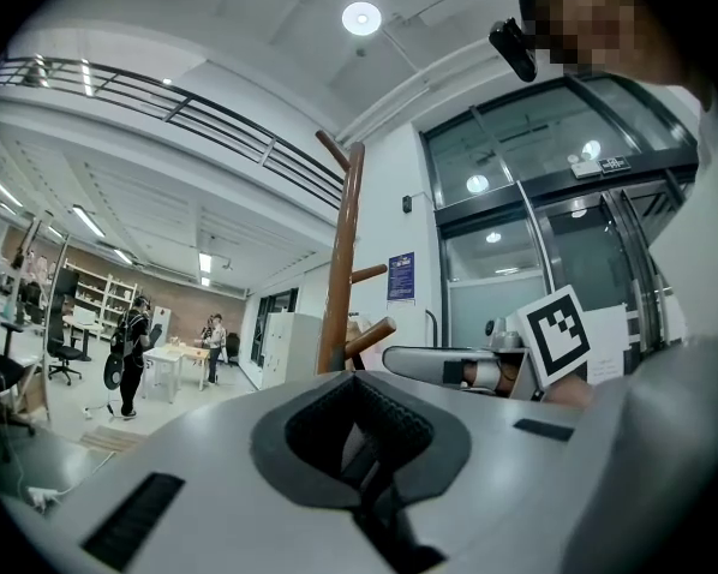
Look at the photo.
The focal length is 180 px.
**Question:** Which one is more distant from the lens: the rack at (339,264) or the point at (304,135)?
**Answer:** The point at (304,135) lies farther out.

**Question:** Along the viewing direction, how far away is the point at (263,290)?
**Answer:** It's about 4.95 m away.

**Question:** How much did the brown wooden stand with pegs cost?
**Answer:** I can't tell its price from the photo.

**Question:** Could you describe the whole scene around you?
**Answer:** I'm in a bright, high-ceilinged indoor workspace with a railed upper level and glass doors on the right. A brown wooden stand with pegs rises in the middle, and a person is close by on the right. In the background on the left, people are standing near tables, with shelves and chairs around them.

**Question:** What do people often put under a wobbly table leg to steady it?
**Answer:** A folded piece of paper or cardboard

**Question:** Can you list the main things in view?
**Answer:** Wooden peg stand, black-and-white marker, blue poster, glass doors, tables, shelves, office chairs, people

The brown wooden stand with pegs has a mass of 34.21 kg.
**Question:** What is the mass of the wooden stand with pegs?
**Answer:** 34.21 kg

**Question:** Estimate the distance between the camera and the point at (237,183).
**Answer:** 1.40 m from the camera.

